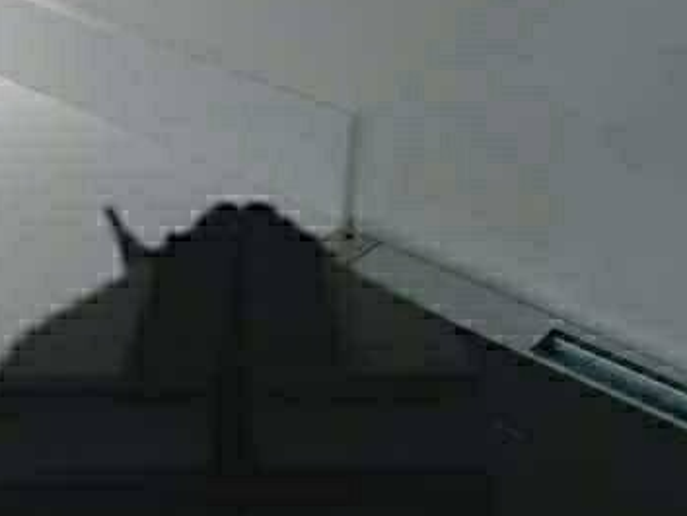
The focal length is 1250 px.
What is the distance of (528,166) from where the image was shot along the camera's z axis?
2.843ft

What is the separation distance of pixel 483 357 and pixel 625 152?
168 millimetres

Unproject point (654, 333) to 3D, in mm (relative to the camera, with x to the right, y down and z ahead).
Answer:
(210, 51, 863)

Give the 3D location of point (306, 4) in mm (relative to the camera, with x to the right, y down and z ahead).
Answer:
(-27, -189, 927)

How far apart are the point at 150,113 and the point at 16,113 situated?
0.141 m

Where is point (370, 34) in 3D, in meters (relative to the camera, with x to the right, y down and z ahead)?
(0.020, -0.162, 0.902)

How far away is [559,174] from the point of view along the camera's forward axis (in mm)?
854

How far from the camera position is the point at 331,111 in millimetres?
953

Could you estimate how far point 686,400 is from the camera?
0.842m

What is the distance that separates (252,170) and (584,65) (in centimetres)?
32.3

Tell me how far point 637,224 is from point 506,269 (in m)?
0.115

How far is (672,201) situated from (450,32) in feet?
0.616

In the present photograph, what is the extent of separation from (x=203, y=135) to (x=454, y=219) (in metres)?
0.247

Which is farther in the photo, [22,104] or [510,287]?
[22,104]

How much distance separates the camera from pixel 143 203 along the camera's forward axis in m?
1.004

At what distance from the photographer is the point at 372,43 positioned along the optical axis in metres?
0.904

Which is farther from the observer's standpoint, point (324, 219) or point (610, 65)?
point (324, 219)

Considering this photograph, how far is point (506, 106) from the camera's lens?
857 millimetres

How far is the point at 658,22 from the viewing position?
76.5 cm

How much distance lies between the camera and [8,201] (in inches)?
39.38
